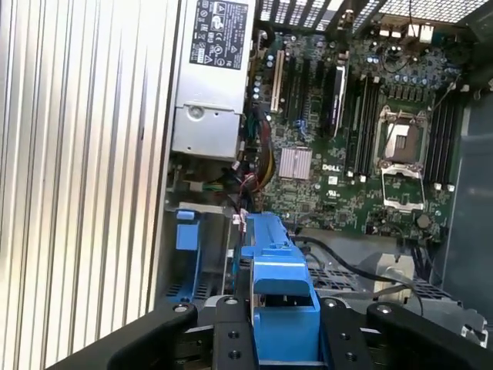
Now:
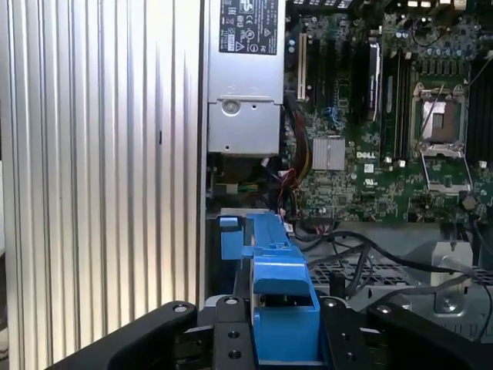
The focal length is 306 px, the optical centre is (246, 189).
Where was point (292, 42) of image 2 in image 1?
[270, 58]
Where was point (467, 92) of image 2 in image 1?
[430, 118]
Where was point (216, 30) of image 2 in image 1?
[188, 43]
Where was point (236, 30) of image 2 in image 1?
[206, 45]
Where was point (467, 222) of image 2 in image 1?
[421, 239]
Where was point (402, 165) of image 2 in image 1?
[363, 180]
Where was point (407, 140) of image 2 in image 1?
[371, 158]
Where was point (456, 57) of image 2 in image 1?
[422, 85]
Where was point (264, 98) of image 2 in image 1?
[226, 107]
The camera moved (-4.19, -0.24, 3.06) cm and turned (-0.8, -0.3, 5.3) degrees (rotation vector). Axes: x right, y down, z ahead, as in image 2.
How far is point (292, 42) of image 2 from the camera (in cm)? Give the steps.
Same point in image 1: (270, 58)
Lens distortion: small
With the camera's turn undone = (270, 58) rotated by (0.8, 0.3, -5.3) degrees = (259, 51)
Disparity in x = 259 - 292 = -33 px
Pixels from centre = 259 - 246 = 13 px
Depth = (focal length · move right - pixels from centre · move ahead) / disparity = (306 · (-4.19) - 13 · 3.06) / (-33) = (-1282.14 - 39.78) / (-33) = -1321.92 / (-33) = 40.1 cm
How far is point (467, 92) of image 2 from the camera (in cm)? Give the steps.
Same point in image 1: (430, 118)
Lens distortion: small
With the camera's turn undone = (430, 118) rotated by (0.8, 0.3, -5.3) degrees = (425, 96)
Disparity in x = 425 - 467 = -42 px
Pixels from centre = 425 - 246 = 179 px
Depth = (focal length · move right - pixels from centre · move ahead) / disparity = (306 · (-4.19) - 179 · 3.06) / (-42) = (-1282.14 - 547.74) / (-42) = -1829.88 / (-42) = 43.6 cm
